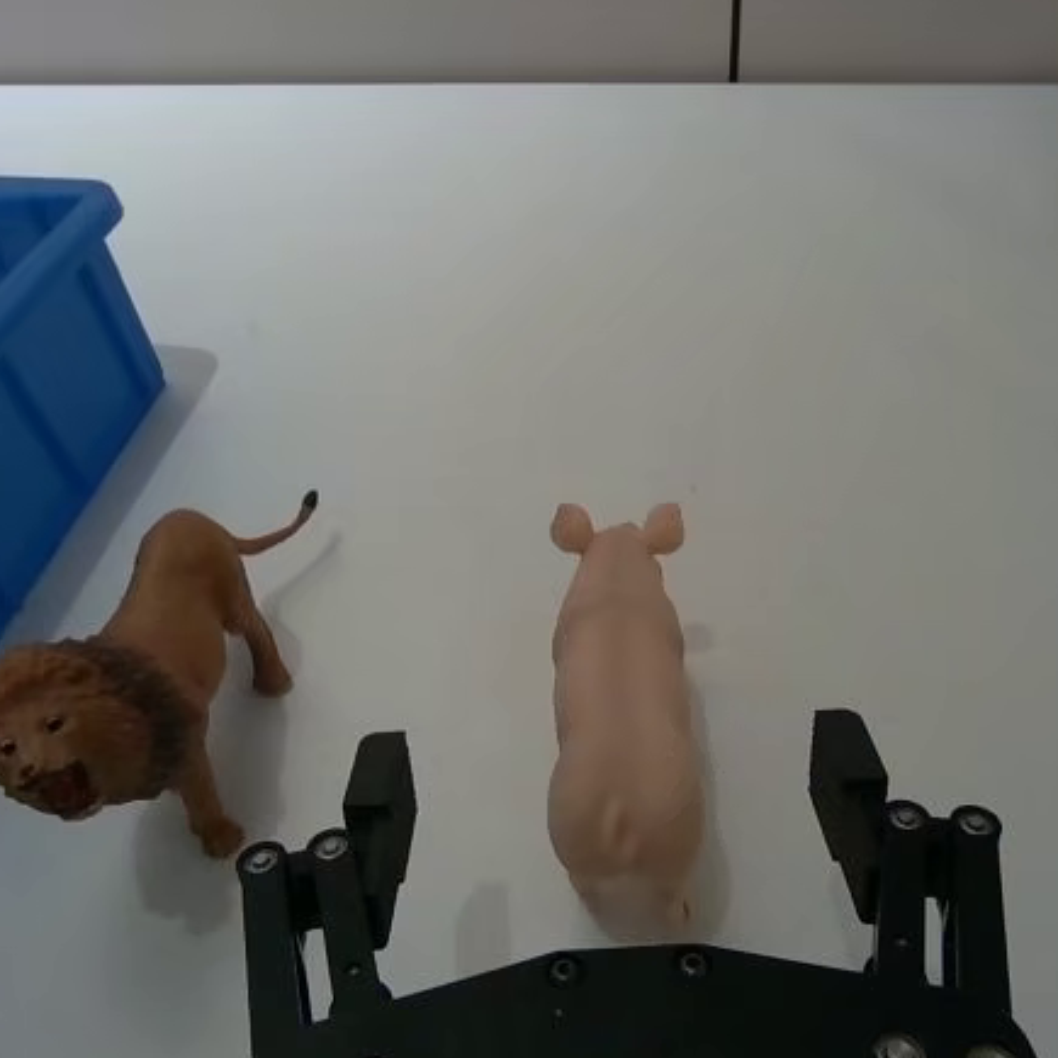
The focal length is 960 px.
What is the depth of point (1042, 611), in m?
0.250
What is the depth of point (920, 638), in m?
0.247
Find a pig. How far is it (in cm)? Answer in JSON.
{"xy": [628, 769], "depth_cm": 17.4}
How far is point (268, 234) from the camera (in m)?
0.409
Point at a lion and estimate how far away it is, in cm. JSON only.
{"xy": [88, 723], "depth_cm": 17.0}
